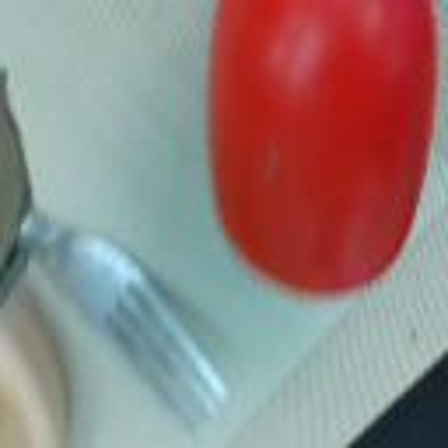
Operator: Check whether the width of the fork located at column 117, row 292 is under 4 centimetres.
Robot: yes
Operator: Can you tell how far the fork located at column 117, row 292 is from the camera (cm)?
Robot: 13.8 centimetres
